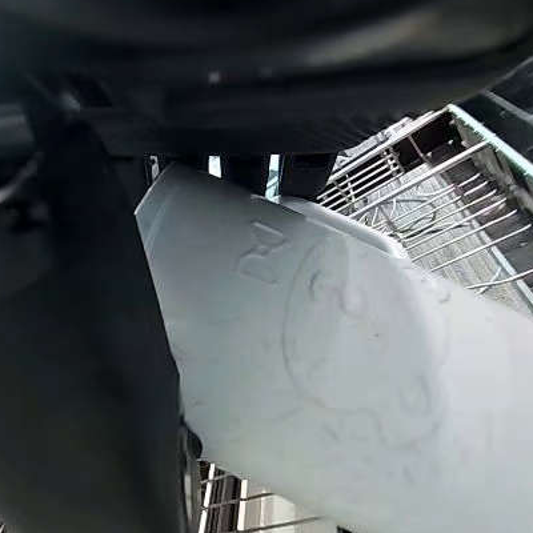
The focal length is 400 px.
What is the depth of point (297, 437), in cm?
8.0
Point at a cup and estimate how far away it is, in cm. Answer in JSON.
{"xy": [368, 393], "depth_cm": 8.0}
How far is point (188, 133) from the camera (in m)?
0.068
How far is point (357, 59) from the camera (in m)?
0.048
